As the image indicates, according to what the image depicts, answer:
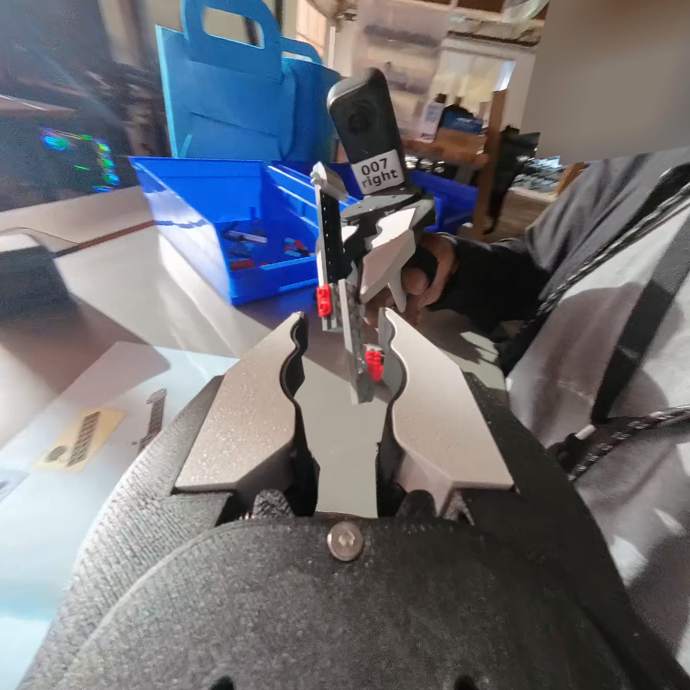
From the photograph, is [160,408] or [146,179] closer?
[160,408]

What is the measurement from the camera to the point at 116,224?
1.559ft

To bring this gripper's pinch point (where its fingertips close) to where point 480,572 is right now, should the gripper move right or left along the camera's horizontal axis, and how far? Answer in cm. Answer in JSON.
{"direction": "right", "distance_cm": 2.1}

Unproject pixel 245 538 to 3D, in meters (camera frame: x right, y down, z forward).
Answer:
(-0.017, 0.034, 0.051)

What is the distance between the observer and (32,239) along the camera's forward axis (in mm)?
288

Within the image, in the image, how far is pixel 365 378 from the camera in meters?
0.15

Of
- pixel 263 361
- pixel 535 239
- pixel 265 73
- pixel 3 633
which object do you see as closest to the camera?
pixel 263 361

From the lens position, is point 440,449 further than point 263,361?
No

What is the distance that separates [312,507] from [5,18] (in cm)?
460.8

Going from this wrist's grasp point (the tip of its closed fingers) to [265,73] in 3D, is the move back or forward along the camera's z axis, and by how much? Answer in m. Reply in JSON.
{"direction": "forward", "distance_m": 0.381}

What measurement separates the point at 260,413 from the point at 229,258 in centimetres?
42.7

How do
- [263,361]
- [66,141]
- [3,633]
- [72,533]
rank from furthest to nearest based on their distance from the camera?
1. [66,141]
2. [72,533]
3. [3,633]
4. [263,361]

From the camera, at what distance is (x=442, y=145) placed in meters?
1.45

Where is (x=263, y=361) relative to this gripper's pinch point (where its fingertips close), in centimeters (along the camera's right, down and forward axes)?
(-2.8, 2.2, -5.3)

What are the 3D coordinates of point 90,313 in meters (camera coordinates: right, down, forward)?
(-0.270, -0.033, 0.307)

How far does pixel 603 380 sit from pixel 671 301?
6.3 cm

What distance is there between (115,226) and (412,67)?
1643 mm

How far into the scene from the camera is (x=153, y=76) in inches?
109.63

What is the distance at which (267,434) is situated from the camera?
0.242ft

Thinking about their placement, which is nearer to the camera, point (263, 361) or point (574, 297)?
point (263, 361)

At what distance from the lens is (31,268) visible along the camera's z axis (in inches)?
11.02

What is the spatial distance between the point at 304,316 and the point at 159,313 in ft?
0.89

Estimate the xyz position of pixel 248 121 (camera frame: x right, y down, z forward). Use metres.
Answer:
(-0.194, -0.450, 0.583)

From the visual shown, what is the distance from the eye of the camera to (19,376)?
237 mm

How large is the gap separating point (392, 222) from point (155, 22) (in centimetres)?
596.0

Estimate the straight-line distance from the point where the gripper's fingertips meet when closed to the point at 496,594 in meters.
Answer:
0.12

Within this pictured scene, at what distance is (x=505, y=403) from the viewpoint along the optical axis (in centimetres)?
31.0
